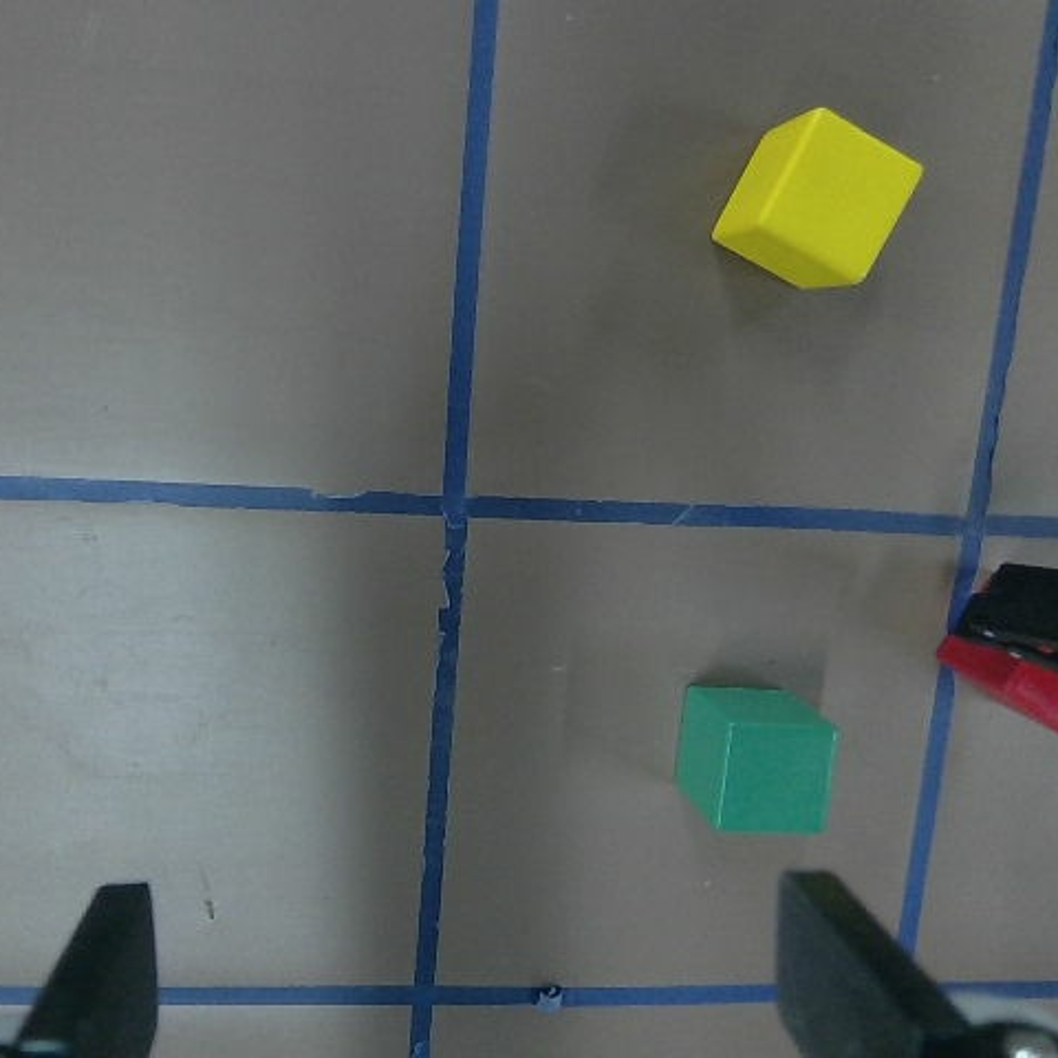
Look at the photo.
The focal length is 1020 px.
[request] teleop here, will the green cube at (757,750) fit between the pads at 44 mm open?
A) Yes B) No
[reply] B
